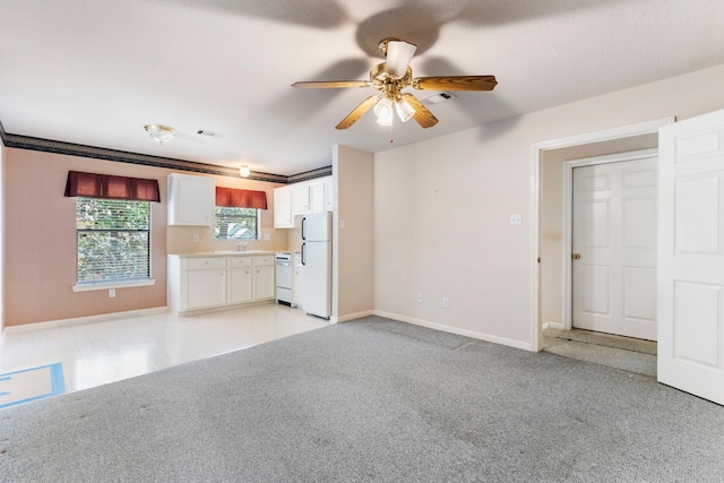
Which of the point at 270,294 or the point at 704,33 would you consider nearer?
the point at 704,33

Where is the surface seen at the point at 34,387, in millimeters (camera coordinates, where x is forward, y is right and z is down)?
(2572, -2491, 1110)

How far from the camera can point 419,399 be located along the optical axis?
2.31 m

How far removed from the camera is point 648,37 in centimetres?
207

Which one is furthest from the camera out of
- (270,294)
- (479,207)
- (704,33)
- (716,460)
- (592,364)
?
(270,294)

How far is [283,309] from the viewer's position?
535 cm

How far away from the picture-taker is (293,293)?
17.8ft

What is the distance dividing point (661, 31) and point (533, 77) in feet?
2.43

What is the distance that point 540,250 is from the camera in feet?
10.9

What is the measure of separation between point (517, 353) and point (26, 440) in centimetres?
360

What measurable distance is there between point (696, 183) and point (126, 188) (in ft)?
20.0

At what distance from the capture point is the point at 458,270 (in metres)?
3.91

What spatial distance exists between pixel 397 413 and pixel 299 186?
14.2ft

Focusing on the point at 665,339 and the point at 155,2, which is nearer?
the point at 155,2

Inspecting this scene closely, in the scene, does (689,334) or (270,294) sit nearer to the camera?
(689,334)

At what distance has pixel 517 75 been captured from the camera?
2.55 m

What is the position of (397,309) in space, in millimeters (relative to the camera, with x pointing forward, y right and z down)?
(4566, 481, 917)

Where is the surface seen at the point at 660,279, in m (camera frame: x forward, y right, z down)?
(2.59, 2.28, 0.29)

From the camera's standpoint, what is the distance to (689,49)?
2182 mm

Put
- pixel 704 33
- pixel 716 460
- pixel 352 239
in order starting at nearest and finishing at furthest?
pixel 716 460, pixel 704 33, pixel 352 239

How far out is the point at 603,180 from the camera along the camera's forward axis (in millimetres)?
3904

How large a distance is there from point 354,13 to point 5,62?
246 centimetres

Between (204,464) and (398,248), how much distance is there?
3.31 metres
